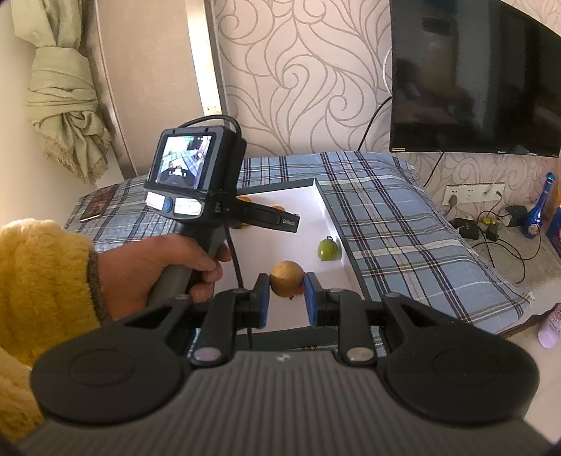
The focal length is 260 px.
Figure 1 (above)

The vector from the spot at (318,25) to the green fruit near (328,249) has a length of 0.590m.
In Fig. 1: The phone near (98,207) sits 0.558m from the camera.
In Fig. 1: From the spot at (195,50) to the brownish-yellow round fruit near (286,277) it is 0.646m.
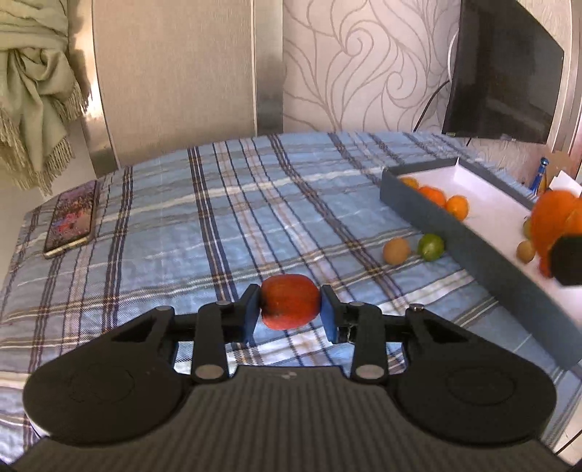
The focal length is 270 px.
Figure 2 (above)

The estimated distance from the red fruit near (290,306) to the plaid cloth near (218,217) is 0.185m.
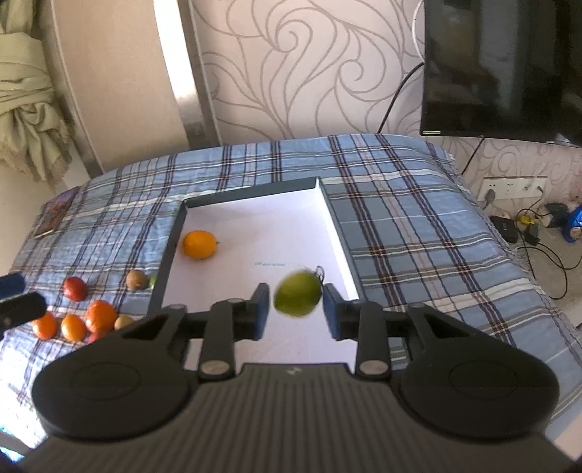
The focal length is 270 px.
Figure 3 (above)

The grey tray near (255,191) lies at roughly 0.323m from the camera.
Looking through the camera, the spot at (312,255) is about 0.277m away.
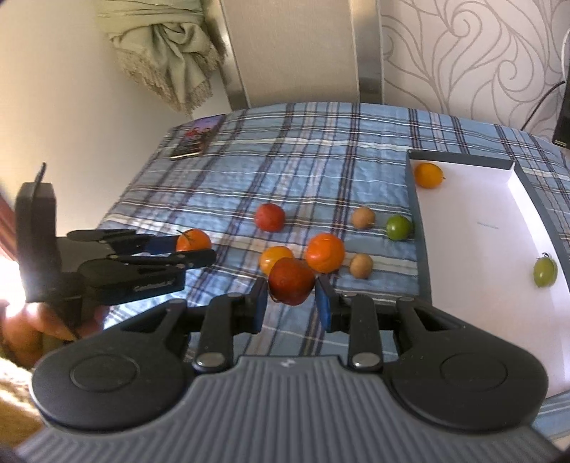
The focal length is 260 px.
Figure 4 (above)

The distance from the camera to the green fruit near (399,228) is 0.255m.
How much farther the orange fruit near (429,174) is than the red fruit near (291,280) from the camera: 0.158m.
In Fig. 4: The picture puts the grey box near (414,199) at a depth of 0.259m.
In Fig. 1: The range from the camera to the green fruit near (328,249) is 0.345m.
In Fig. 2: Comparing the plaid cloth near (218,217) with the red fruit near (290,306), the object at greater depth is the plaid cloth.
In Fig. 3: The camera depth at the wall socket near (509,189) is 0.690m.
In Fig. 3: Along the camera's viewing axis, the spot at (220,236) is 0.311m out.
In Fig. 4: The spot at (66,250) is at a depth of 0.161m.
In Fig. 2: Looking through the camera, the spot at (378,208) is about 0.311m away.
